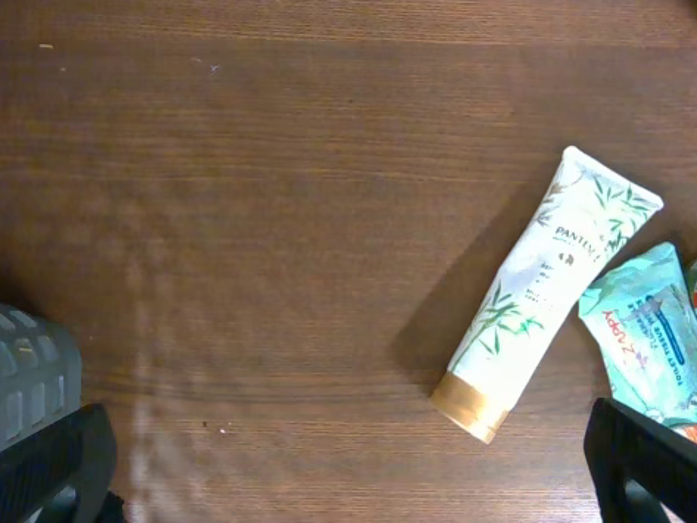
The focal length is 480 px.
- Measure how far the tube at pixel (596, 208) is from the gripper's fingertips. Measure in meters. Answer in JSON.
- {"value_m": 0.298}
